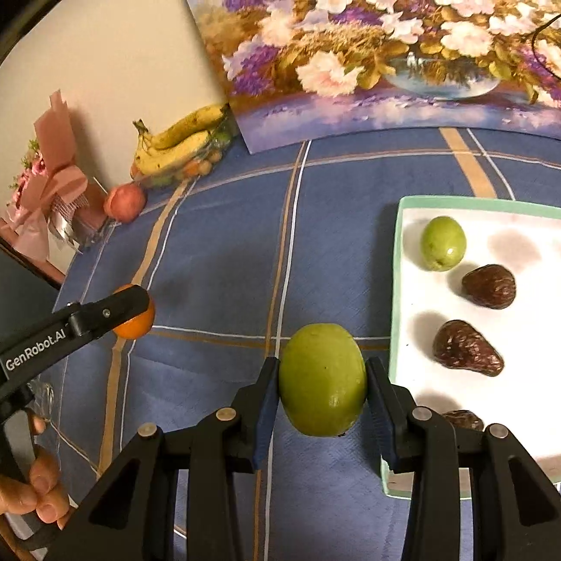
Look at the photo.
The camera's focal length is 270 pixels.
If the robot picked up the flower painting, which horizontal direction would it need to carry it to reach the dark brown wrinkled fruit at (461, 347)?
Right.
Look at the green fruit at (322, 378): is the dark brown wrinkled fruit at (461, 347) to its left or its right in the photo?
Right.
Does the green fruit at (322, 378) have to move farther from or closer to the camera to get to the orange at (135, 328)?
Farther.
